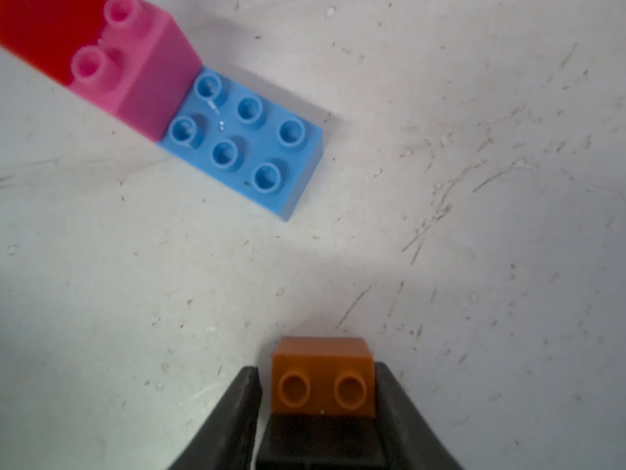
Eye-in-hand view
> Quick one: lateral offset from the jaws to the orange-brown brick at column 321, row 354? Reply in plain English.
Something like 0.3 cm to the right.
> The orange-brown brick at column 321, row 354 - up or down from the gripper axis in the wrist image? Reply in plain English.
Up in the wrist-cam view.
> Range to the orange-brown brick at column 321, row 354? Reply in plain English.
Depth: 8.3 cm.
